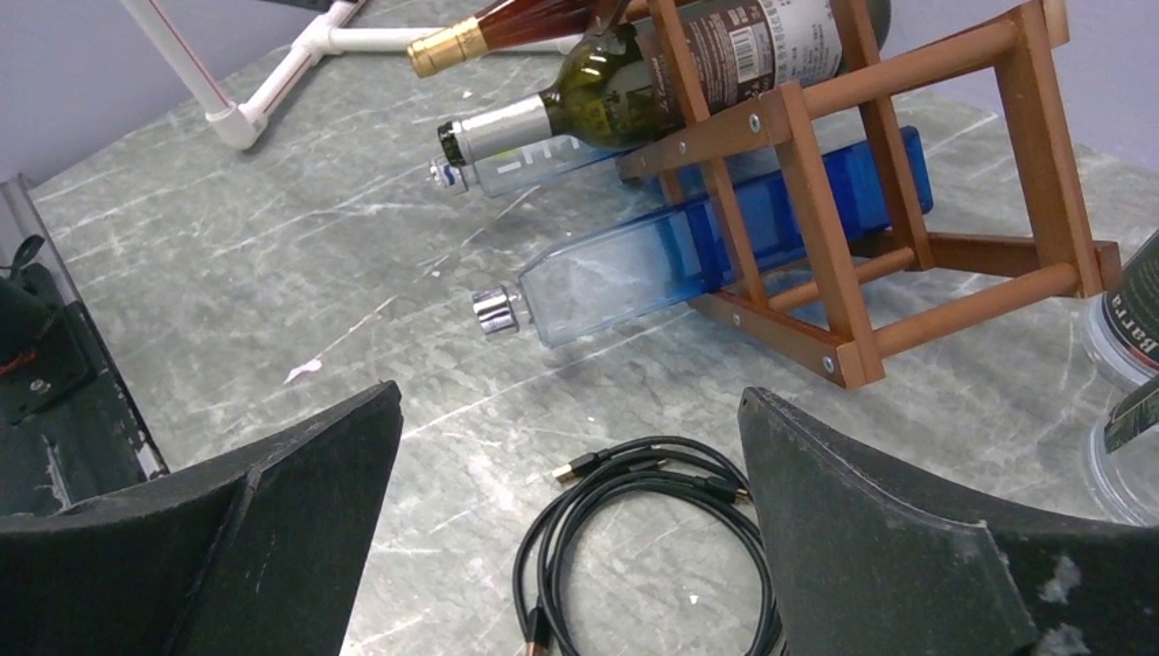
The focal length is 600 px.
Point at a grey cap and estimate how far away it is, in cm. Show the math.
Position in the image: (492, 306)
Opposite edges: (489, 290), (500, 333)
Size in the image = √((500 − 489)² + (333 − 290)²) = 44 px
Physical size ≈ 2.9 cm
Depth = focal length × physical size ÷ size in the image = 600 × 2.9 ÷ 44 = 39.5 cm
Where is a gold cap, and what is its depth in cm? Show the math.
Position in the image: (457, 44)
Opposite edges: (412, 61), (481, 35)
Size in the image = √((481 − 412)² + (61 − 35)²) = 74 px
Physical size ≈ 5.9 cm
Depth = focal length × physical size ÷ size in the image = 600 × 5.9 ÷ 74 = 47.8 cm
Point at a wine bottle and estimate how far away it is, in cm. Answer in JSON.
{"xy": [761, 41], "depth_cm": 35.4}
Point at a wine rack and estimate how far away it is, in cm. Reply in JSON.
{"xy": [1055, 263], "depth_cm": 25.7}
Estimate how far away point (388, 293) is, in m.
0.518
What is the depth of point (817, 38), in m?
0.360
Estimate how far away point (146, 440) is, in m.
0.472
